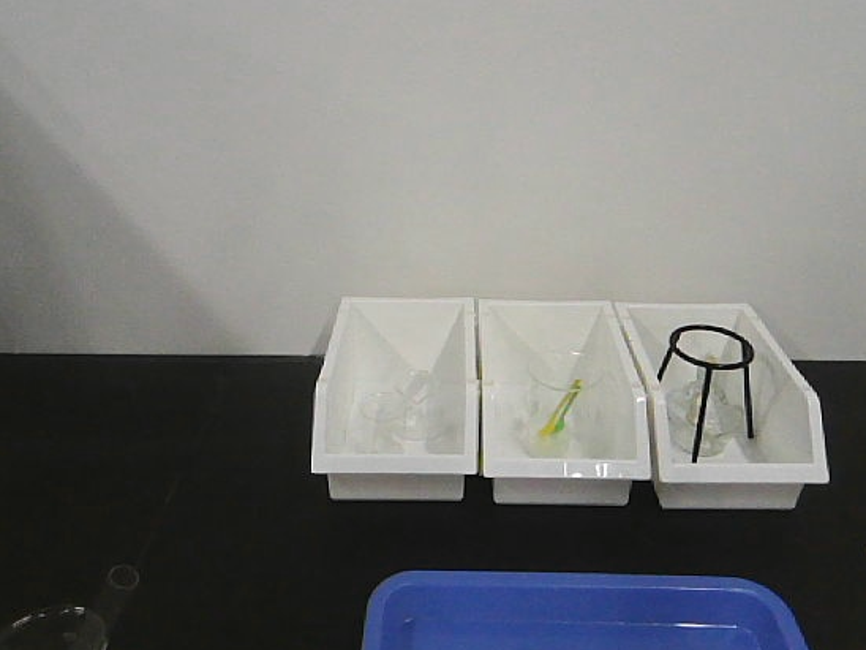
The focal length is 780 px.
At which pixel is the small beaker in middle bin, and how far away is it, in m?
(550, 374), 0.911 m
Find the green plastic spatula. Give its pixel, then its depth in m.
(558, 421), 0.827 m
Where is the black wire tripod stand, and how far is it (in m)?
(678, 332), 0.895 m
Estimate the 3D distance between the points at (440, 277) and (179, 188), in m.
0.326
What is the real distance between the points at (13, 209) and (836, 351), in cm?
103.2
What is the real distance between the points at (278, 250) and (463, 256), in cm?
22.4
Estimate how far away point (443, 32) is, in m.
0.839
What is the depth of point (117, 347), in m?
1.008
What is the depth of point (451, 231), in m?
0.937
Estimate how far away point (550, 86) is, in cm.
86.0
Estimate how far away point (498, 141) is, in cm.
88.5
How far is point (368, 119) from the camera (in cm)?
87.8
